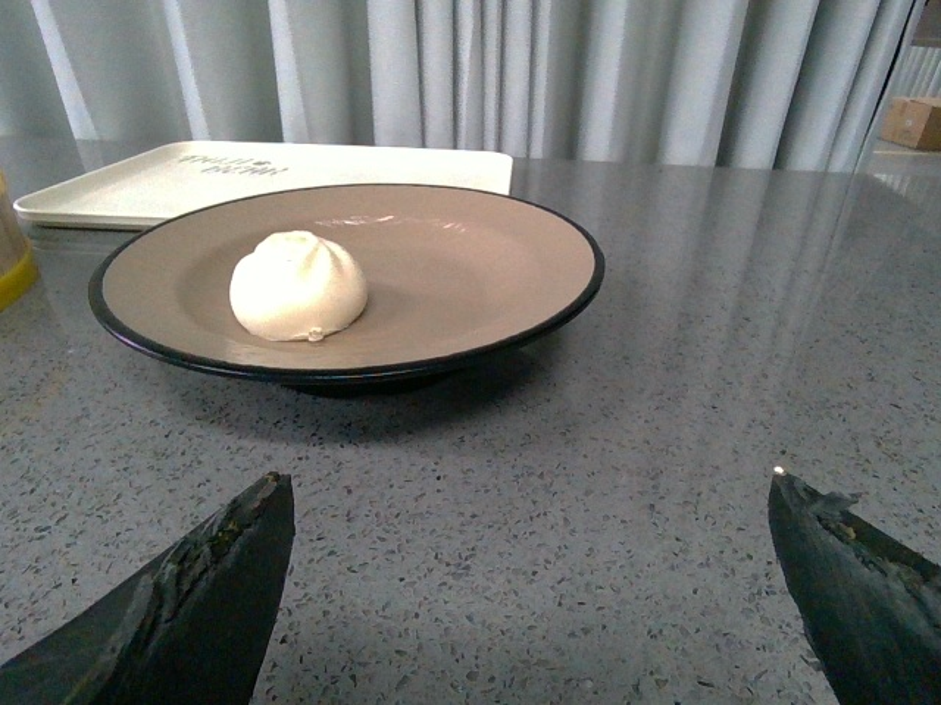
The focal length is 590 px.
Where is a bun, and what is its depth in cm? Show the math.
Position in the image: (297, 287)
Edge pixels: (230, 286), (366, 286)
Apparent span = 366 - 230 = 136 px
Actual span ~ 5.6 cm
Distance = focal length * actual span / apparent span = 590 * 5.6 / 136 = 24.3 cm
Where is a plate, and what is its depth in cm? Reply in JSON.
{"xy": [485, 265], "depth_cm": 30.7}
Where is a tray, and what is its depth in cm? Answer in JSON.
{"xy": [178, 182], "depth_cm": 56.4}
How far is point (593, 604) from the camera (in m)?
0.16
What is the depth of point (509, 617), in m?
0.16
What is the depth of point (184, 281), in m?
0.26
